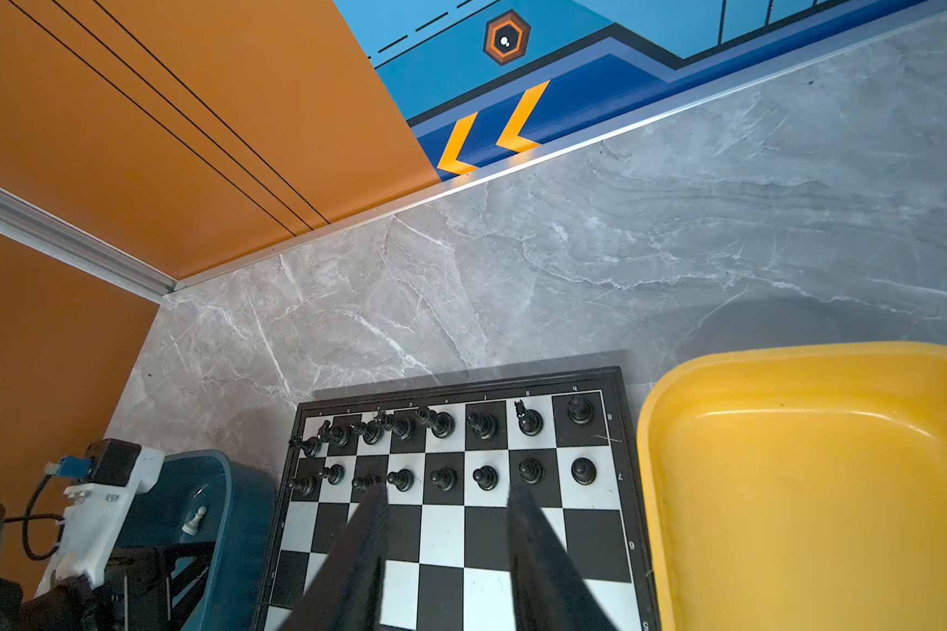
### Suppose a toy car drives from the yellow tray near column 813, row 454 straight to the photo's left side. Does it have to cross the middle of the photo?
yes

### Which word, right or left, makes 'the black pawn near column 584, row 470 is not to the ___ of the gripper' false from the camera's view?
right

